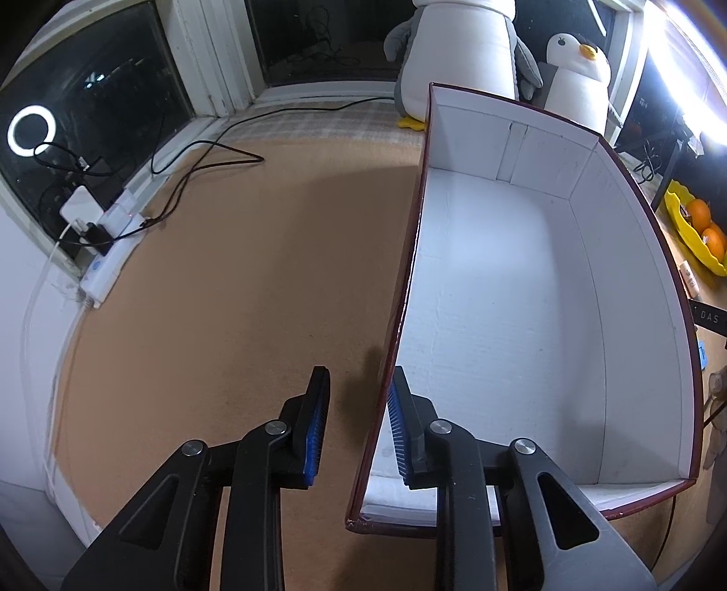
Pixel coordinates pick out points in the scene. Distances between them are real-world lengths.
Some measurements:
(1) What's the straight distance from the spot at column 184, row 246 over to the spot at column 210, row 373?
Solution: 15.3cm
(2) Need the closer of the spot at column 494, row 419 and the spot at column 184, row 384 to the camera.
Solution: the spot at column 494, row 419
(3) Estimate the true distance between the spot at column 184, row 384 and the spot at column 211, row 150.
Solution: 36.5cm
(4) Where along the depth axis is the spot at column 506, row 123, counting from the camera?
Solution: 20.3cm
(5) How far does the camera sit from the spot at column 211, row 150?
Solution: 35.5cm
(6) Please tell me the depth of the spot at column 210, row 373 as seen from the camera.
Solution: 18.9cm
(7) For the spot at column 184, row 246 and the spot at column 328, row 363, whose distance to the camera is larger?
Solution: the spot at column 184, row 246
